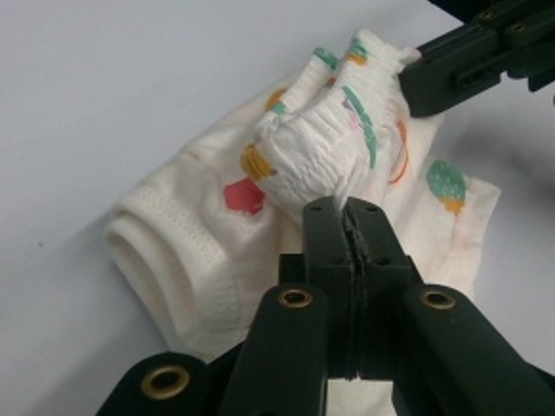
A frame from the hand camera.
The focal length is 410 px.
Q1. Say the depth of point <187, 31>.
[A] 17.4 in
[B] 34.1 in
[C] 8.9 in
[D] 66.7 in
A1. C

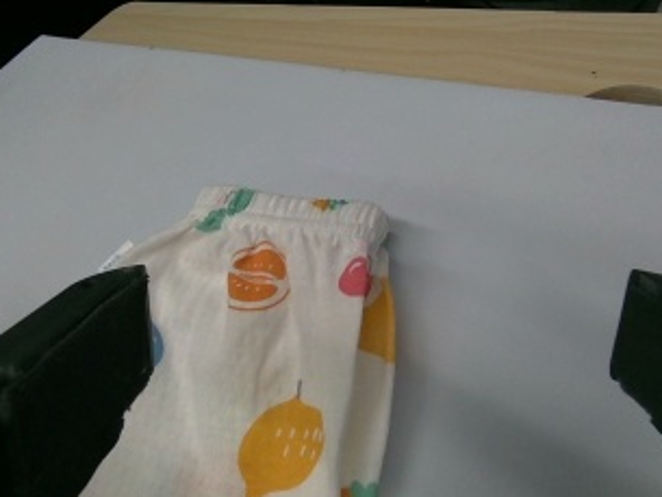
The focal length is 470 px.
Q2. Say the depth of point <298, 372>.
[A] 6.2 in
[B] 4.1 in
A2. A

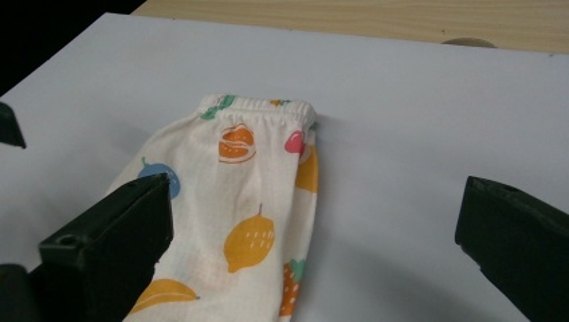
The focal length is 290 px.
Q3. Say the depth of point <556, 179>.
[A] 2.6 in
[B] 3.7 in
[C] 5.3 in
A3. C

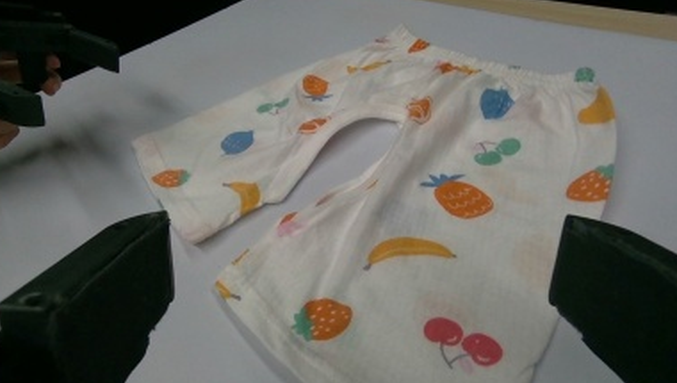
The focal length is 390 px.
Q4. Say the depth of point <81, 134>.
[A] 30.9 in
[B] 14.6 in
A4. B

